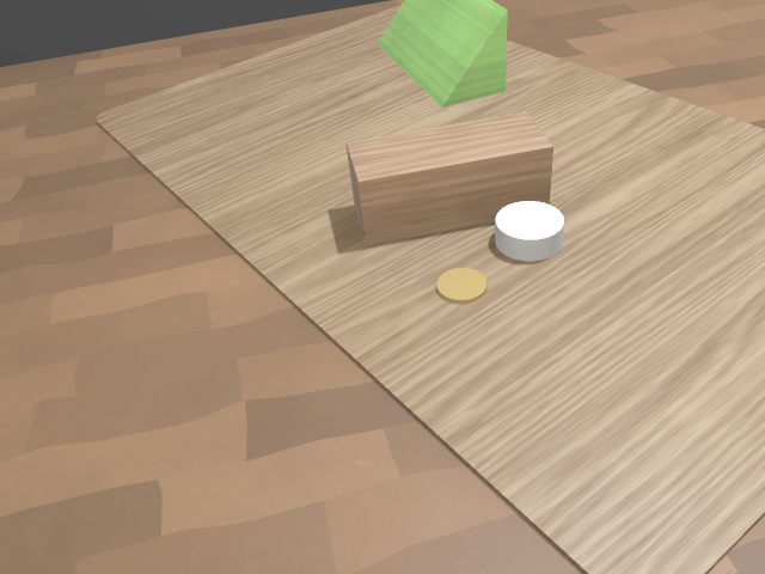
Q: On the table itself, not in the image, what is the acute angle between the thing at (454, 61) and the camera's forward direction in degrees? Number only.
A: 16
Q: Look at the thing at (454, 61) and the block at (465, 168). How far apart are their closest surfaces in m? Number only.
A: 0.09
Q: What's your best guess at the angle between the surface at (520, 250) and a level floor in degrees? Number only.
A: 90
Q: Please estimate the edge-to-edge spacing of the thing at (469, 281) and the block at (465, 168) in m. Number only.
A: 0.03
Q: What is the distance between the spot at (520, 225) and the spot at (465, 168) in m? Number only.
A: 0.04
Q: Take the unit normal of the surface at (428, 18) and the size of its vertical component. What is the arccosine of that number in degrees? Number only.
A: 49
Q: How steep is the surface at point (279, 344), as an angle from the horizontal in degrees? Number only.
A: 0
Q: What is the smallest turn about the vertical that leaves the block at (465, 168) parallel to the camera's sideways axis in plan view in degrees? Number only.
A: 11
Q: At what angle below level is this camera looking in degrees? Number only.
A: 40
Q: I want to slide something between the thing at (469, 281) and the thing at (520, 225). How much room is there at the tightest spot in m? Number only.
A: 0.02
